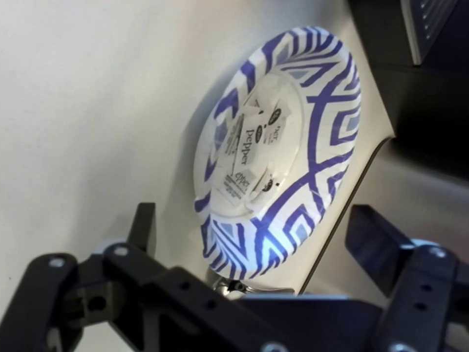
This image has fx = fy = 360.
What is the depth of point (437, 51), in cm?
26.5
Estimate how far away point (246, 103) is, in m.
0.211
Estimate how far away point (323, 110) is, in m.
0.237
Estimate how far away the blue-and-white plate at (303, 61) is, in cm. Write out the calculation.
True size: about 13.8 cm
Edge pixels: (207, 261), (341, 42)
Size in pixels = sqrt((341 - 207)^2 + (261 - 42)^2) = 257 px
Distance = focal length * true size / size in pixels = 360 * 13.8 / 257 = 19.3 cm
